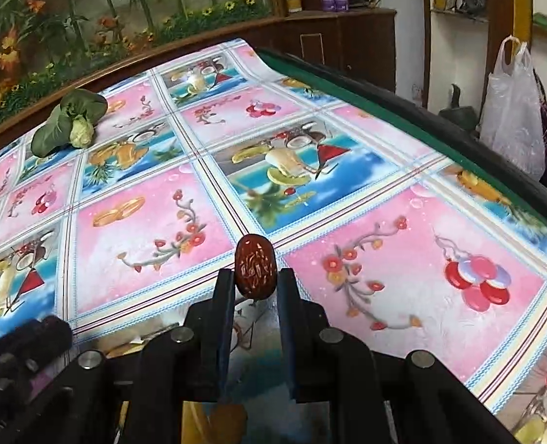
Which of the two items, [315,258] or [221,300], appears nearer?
[221,300]

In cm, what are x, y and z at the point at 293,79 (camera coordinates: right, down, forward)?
(3.2, -20.8, 40.6)

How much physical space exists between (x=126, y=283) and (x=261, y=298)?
11.0 cm

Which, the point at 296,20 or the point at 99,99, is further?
the point at 296,20

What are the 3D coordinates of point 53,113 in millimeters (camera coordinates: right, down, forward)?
(-342, -166, 354)

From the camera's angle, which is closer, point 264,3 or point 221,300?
point 221,300

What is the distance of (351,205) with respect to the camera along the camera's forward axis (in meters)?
0.201

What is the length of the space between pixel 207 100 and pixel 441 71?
107.4 centimetres

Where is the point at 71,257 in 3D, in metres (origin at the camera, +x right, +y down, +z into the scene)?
(-0.160, 0.031, 0.200)

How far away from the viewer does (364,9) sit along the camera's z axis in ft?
3.664

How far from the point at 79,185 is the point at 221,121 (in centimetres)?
17.8

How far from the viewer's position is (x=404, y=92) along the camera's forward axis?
140.8 cm

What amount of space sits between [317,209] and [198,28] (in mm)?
1203

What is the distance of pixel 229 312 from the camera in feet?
0.323

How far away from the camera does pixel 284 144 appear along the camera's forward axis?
0.887 feet

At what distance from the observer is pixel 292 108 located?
32.8cm

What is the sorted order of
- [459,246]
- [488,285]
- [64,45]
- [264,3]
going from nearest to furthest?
[488,285]
[459,246]
[64,45]
[264,3]

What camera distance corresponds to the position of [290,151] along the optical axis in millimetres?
261

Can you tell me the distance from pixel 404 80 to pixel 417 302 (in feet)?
5.174

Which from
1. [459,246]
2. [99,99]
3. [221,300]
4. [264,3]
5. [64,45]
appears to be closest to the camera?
[221,300]

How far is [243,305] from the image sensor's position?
0.159 metres

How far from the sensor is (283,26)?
1.121m

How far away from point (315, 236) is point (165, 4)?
127.6 centimetres
